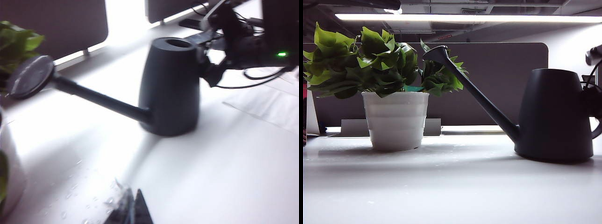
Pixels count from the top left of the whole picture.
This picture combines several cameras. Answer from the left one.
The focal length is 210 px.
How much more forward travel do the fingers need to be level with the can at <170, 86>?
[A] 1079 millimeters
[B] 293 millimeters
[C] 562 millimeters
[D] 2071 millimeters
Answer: [B] 293 millimeters
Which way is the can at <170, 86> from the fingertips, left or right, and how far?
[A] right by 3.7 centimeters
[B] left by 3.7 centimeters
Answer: [A] right by 3.7 centimeters
